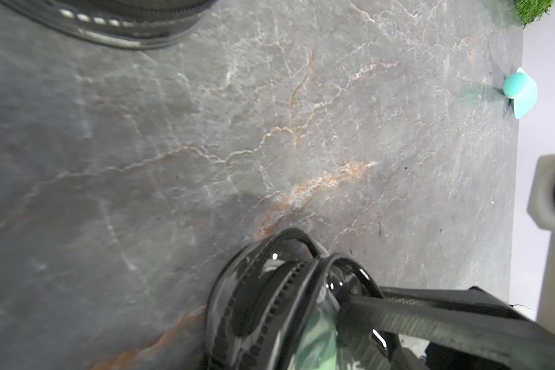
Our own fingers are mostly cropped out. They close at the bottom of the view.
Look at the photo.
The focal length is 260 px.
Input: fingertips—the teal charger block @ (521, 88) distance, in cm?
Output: approx 42.3 centimeters
